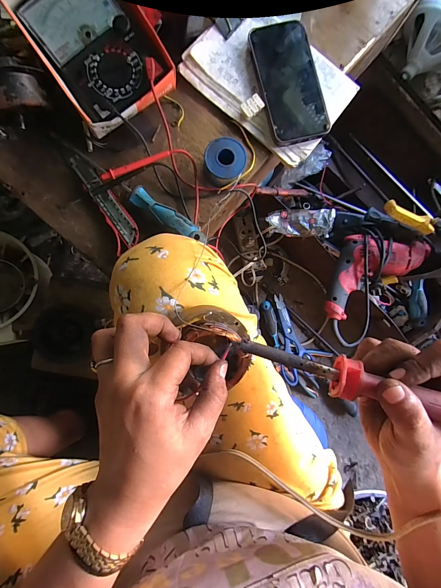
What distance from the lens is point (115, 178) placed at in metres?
0.363

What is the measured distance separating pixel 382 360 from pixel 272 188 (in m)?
0.467

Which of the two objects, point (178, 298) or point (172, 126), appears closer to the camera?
point (178, 298)

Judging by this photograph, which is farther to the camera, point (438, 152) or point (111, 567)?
point (438, 152)

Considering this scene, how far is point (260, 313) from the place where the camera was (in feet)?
2.214

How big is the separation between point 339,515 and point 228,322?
0.319 m

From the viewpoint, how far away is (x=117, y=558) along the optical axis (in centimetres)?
18.9

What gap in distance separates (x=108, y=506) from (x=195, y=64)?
1.638ft

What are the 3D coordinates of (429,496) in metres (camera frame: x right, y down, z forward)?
(0.166, 0.161, 0.228)

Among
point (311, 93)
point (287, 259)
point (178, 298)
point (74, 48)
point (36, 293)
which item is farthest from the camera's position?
point (287, 259)

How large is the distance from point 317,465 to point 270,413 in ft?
0.413

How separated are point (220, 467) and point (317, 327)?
0.460m

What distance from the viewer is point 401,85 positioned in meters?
0.567

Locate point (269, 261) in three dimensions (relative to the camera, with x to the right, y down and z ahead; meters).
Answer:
(0.121, -0.080, 0.709)

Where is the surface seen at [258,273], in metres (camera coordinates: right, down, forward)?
(0.091, -0.050, 0.690)

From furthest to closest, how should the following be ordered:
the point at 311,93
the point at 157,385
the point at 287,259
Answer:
the point at 287,259, the point at 311,93, the point at 157,385

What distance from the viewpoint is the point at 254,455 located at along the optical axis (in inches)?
12.44

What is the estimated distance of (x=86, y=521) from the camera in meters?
0.196

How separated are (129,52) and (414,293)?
2.185 ft

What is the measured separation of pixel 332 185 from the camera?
0.671m

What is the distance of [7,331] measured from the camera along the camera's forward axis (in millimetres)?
534

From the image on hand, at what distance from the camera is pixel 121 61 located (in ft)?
1.116

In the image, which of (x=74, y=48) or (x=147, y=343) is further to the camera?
(x=74, y=48)
